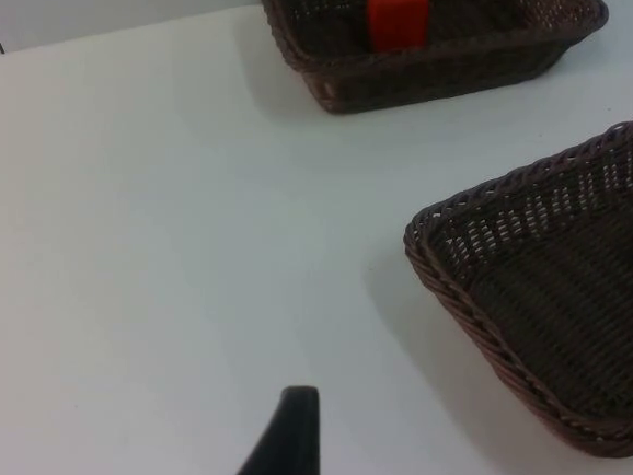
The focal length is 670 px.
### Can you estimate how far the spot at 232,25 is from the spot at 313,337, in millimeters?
405 millimeters

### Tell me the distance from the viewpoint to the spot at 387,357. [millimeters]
452 millimeters

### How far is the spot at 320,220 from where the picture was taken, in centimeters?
53.6 centimeters

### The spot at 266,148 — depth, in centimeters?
59.5 centimeters

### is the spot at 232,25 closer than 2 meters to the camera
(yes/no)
Yes

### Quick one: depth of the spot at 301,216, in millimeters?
540 millimeters

